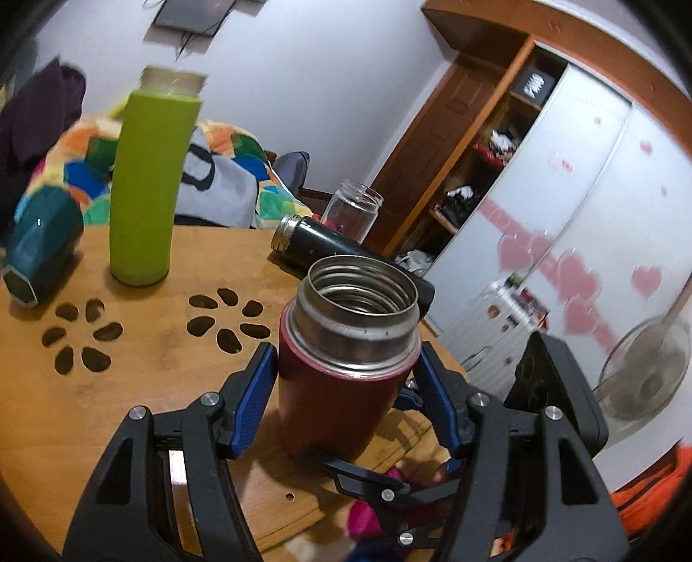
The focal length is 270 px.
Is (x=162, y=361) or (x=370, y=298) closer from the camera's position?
(x=370, y=298)

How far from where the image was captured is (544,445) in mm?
49

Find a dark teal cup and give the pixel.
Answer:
(39, 247)

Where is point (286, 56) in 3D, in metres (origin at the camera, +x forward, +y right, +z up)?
(1.222, -0.387, 1.431)

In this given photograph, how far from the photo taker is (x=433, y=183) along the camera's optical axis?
4.750ft

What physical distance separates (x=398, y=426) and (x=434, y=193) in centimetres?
150.3

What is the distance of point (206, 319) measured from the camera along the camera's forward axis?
8.01 inches

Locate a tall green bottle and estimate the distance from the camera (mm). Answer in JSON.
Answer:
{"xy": [147, 190], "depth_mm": 147}

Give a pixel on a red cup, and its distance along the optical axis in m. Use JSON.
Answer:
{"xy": [337, 389], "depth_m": 0.091}

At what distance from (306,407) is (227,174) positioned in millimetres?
546

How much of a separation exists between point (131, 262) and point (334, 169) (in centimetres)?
229.6

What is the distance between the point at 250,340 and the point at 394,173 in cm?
248.4

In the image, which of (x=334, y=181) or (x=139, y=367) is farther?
(x=334, y=181)

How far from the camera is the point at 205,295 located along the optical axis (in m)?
0.224

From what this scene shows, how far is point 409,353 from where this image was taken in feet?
0.331

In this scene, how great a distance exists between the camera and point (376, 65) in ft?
5.212

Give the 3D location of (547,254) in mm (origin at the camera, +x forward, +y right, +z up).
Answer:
(1078, 1030, 128)

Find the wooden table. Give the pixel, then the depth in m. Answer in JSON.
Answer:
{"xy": [143, 381], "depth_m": 0.132}

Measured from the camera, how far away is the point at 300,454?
12.9cm

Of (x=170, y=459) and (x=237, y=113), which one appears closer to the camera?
(x=170, y=459)

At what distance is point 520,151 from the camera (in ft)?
3.647
